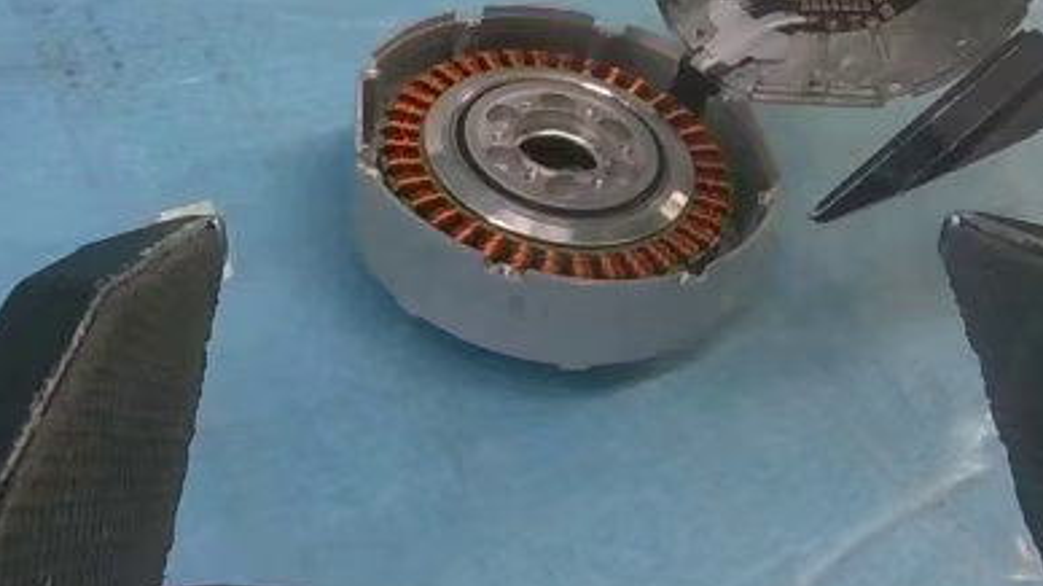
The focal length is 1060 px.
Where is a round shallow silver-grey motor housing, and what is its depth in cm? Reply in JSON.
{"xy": [565, 211], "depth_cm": 22.4}
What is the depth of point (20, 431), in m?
0.065
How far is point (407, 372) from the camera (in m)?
0.224
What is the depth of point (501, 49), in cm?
26.4
